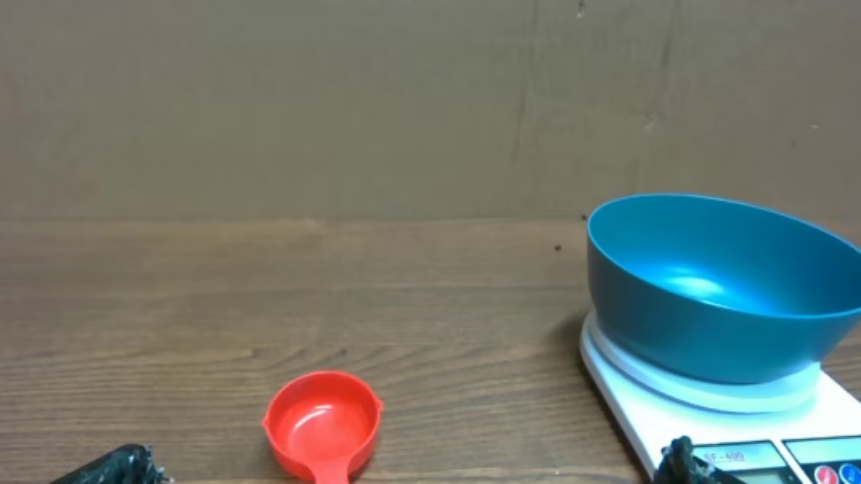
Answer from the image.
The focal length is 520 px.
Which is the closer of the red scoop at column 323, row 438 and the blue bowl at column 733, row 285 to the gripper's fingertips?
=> red scoop
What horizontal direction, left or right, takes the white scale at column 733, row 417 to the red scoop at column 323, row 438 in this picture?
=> left
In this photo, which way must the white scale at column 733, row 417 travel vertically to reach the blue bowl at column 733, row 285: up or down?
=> up
